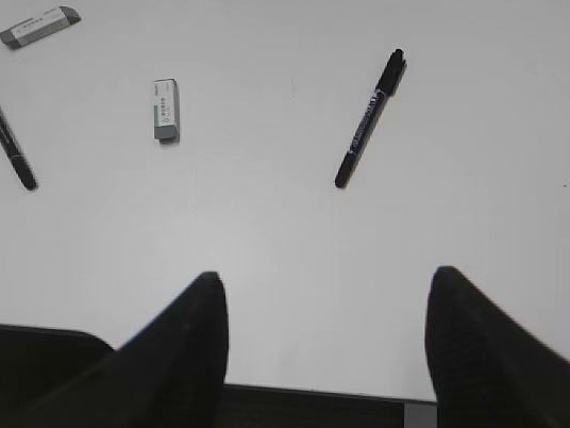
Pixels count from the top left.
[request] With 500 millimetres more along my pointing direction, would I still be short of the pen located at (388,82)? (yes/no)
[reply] No
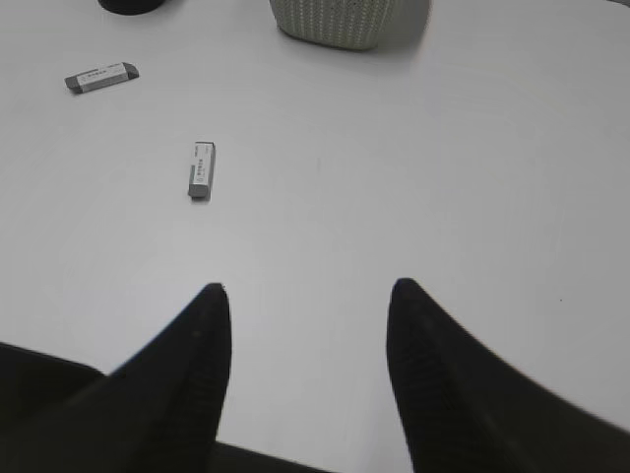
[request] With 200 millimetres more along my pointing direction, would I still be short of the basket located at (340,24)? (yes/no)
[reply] Yes
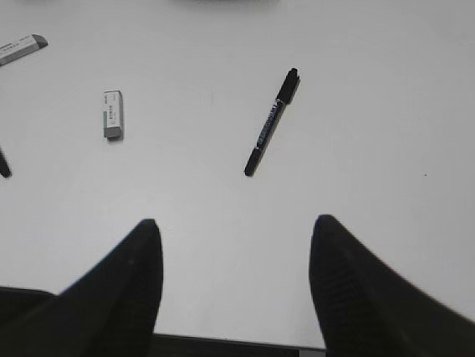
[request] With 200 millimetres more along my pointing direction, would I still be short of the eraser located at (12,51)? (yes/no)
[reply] Yes
